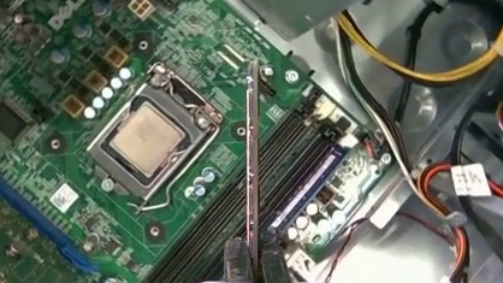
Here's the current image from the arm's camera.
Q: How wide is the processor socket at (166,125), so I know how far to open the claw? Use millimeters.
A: roughly 67 mm
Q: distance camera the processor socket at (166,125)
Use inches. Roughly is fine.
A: Approximately 11 in.
